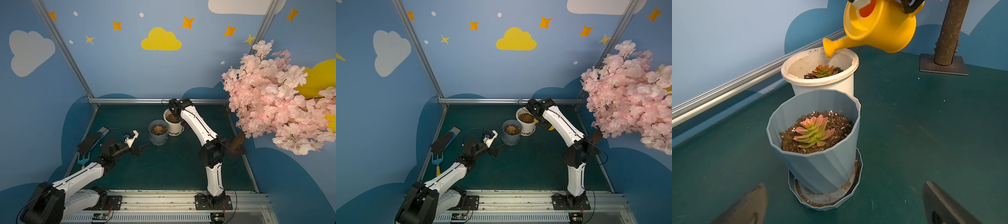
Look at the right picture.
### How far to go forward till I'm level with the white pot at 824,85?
About 21 centimeters.

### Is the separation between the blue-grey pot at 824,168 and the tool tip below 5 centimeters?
No.

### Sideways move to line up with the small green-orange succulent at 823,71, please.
5 centimeters to the left, more or less.

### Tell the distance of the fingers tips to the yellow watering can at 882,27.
My estimate: 24 centimeters.

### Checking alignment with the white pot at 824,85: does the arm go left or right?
My answer: left.

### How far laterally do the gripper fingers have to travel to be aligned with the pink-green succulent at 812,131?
Maybe 5 centimeters to the left.

